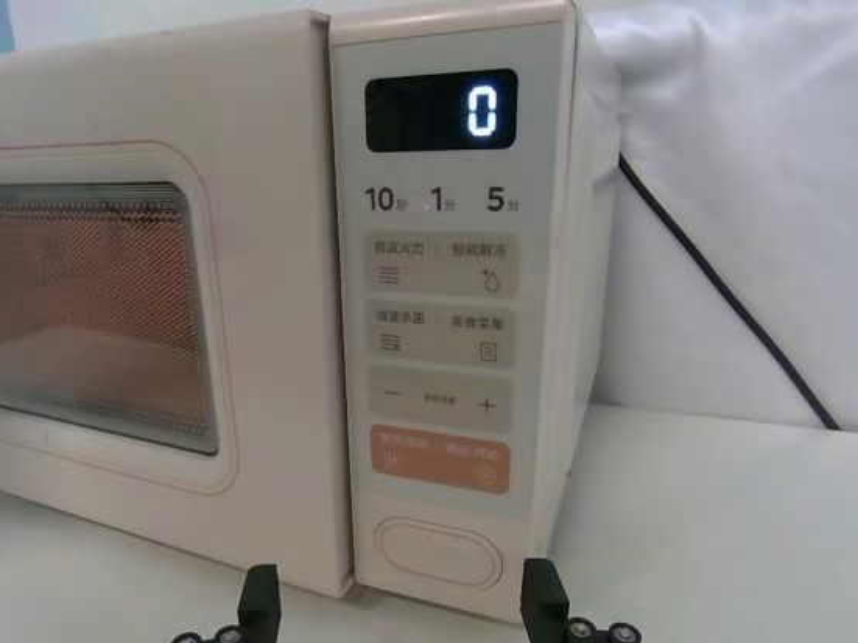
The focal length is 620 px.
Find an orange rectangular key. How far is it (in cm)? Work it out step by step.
Location: (443, 460)
Edges: (372, 448), (509, 469)
Size in the image = √((509 - 372)² + (469 - 448)²) = 139 px
Physical size ≈ 5.7 cm
Distance from the camera = focal length × physical size / size in the image = 620 × 5.7 / 139 = 25.4 cm
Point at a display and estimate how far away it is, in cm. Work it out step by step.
Location: (443, 114)
Edges: (367, 113), (516, 108)
Size in the image = √((516 - 367)² + (113 - 108)²) = 149 px
Physical size ≈ 5.1 cm
Distance from the camera = focal length × physical size / size in the image = 620 × 5.1 / 149 = 21.2 cm
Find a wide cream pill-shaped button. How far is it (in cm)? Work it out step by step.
Location: (439, 553)
Edges: (376, 537), (502, 567)
Size in the image = √((502 - 376)² + (567 - 537)²) = 130 px
Physical size ≈ 5.6 cm
Distance from the camera = focal length × physical size / size in the image = 620 × 5.6 / 130 = 26.7 cm
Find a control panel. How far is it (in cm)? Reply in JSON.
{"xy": [443, 312], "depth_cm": 22.6}
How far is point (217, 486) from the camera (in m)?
0.309
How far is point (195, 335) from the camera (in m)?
0.285
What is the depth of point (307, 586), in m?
0.307
